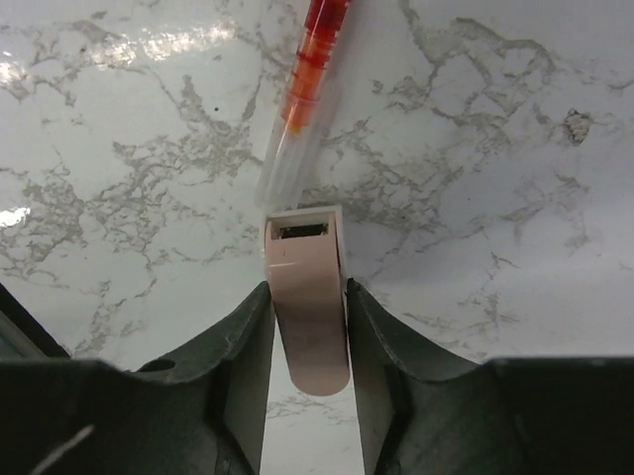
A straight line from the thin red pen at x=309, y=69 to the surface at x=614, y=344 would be 20cm long.
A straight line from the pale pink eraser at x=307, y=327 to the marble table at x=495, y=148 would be 9cm long.
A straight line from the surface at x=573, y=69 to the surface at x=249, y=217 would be 11cm long.
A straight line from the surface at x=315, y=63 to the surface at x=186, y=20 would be 4cm long.
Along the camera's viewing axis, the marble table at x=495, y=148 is 12cm out.
